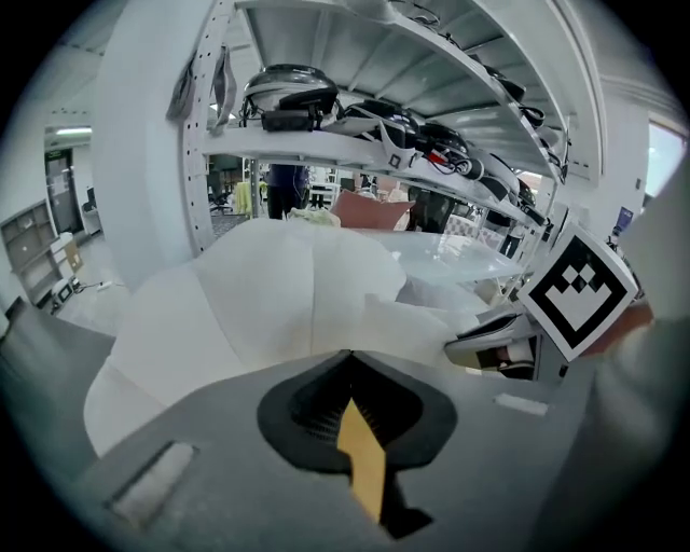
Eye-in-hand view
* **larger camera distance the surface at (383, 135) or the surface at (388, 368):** The surface at (383, 135)
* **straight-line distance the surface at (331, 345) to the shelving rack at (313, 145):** 43.6 cm
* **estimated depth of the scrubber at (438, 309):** No scrubber in this image
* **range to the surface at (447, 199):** 108.9 cm
